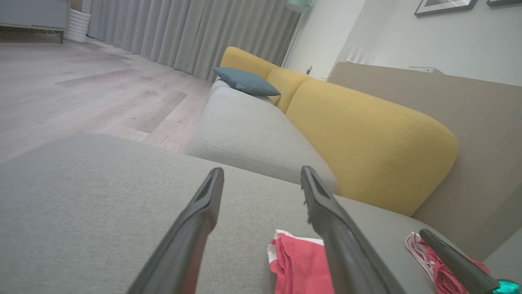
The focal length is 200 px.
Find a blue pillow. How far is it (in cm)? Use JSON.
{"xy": [246, 82], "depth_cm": 163.6}
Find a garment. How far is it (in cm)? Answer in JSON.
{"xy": [300, 265], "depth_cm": 22.4}
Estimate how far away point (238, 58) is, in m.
2.678
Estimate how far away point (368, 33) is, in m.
1.696
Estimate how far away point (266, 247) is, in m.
0.277
